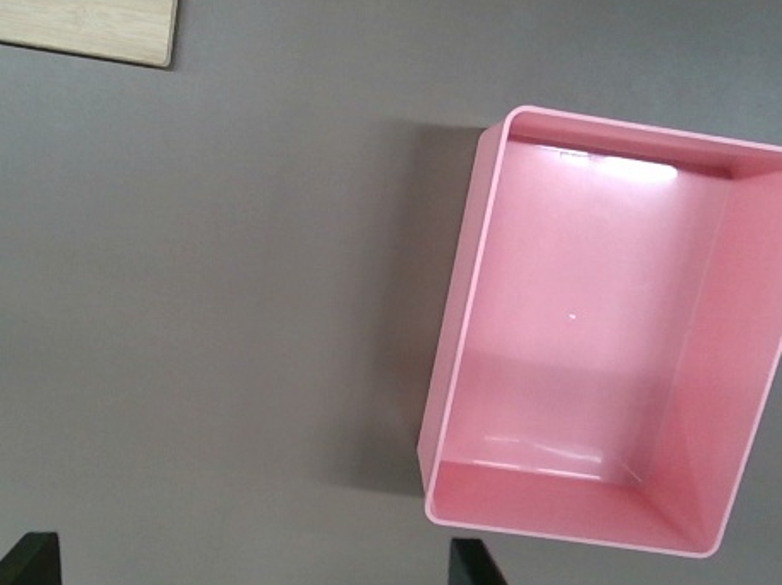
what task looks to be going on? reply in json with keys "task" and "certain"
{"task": "unclear, the gripper is open above a table and isn't holding anything", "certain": false}
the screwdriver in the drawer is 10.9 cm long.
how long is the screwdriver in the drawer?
the screwdriver in the drawer is 10.9 cm long.
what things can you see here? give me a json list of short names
["pink plastic bin", "light wooden board", "grey surface", "black gripper fingers"]
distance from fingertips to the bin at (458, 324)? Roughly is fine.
Around 37 centimetres, I'd say.
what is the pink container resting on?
the pink container is resting on a plain grey surface.
